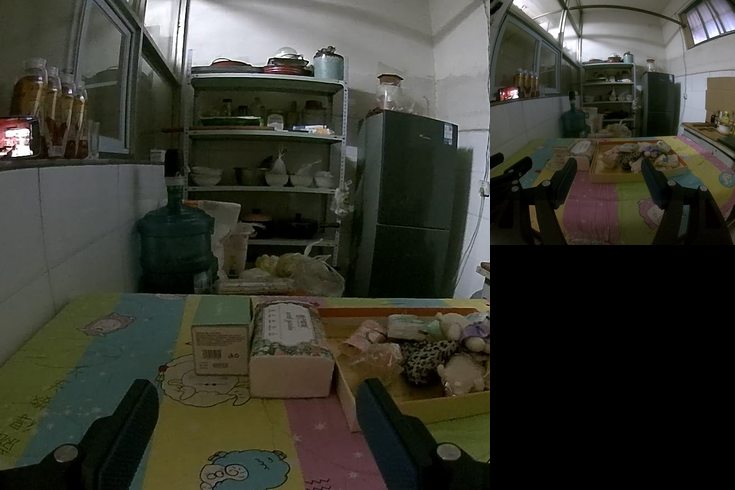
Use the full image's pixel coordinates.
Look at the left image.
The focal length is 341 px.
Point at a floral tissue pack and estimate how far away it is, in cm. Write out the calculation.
Location: (290, 350)
Edge pixels: (252, 350), (328, 350)
Size in the image = 328 - 252 = 76 px
Physical size ~ 7.8 cm
Depth = focal length * physical size / size in the image = 341 * 7.8 / 76 = 35.0 cm
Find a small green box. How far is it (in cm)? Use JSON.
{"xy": [221, 342], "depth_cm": 36.7}
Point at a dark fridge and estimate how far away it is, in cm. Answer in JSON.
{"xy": [407, 217], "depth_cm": 194.2}
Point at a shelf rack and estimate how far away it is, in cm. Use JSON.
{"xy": [263, 173], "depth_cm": 208.8}
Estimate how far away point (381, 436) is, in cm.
8.7
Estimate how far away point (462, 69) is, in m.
1.729
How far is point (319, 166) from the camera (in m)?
2.146
